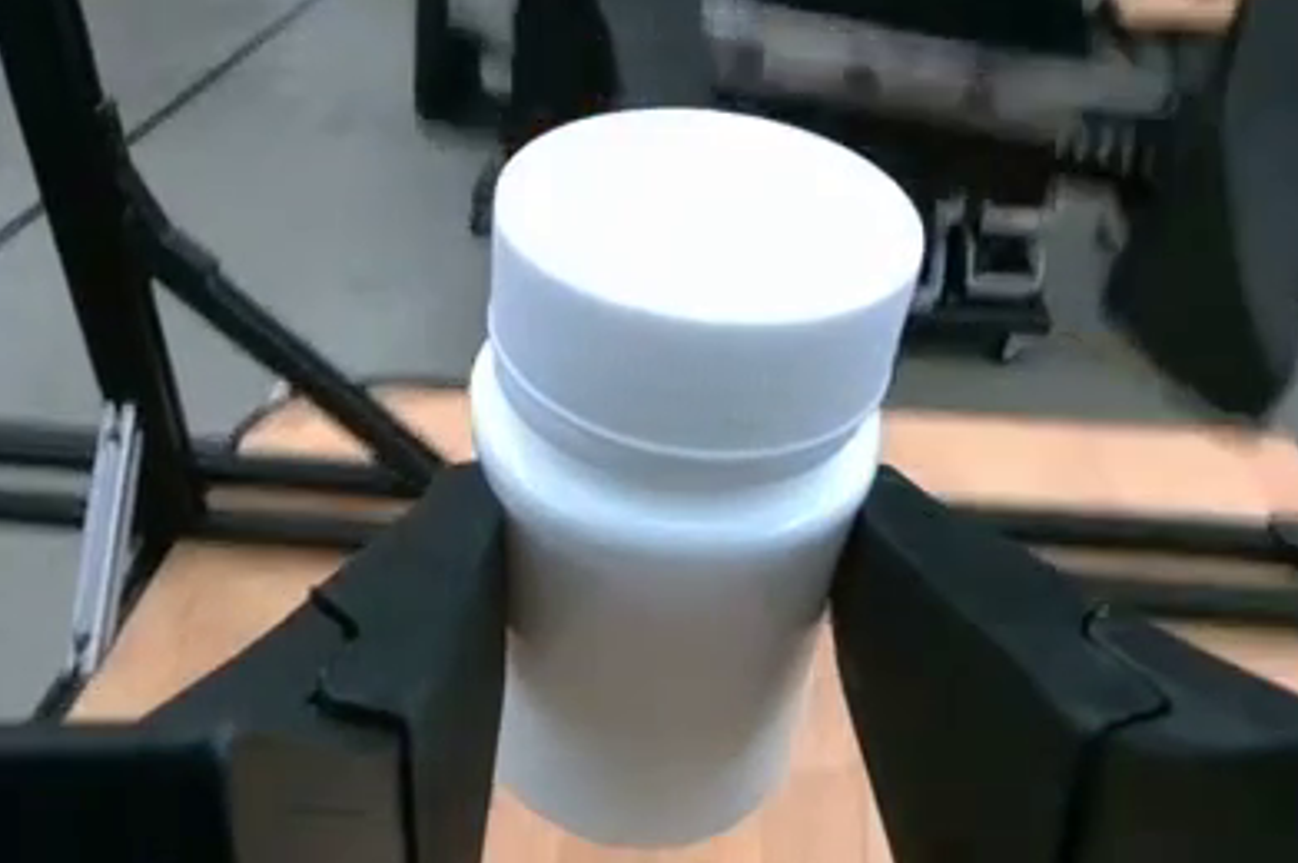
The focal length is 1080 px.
From the image, estimate how long the bottle at (692, 469) really is. (Unit: mm) Return JSON.
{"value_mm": 80}

width of the bottle at (692, 469) in mm? Return JSON.
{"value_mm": 34}

Quick one: depth of the bottle at (692, 469) in mm? Return JSON.
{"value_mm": 87}

